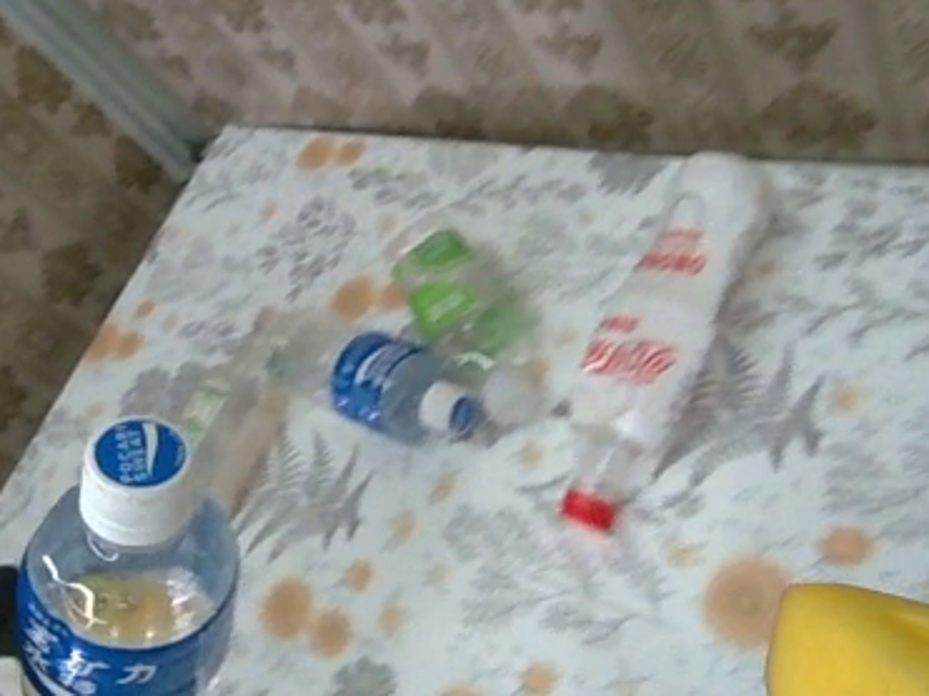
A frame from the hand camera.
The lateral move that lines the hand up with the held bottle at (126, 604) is 61 mm left.
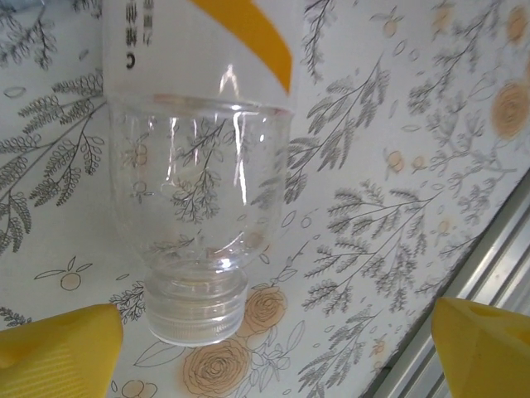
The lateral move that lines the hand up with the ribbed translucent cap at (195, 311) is 27 mm left.
